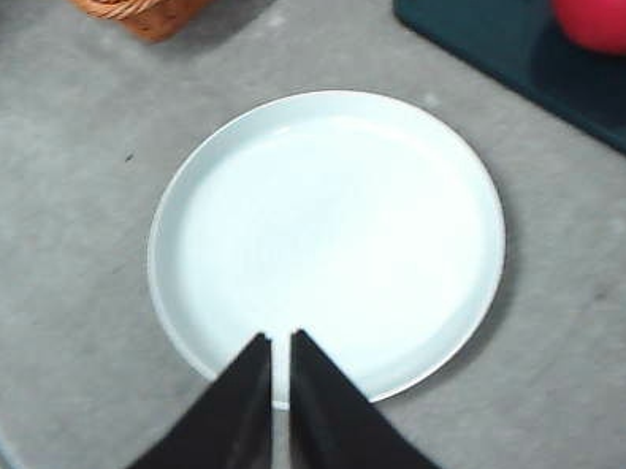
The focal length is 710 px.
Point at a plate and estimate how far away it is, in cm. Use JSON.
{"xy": [336, 216], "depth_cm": 39.6}
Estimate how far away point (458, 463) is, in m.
0.324
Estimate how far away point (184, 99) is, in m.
0.465
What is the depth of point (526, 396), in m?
0.333
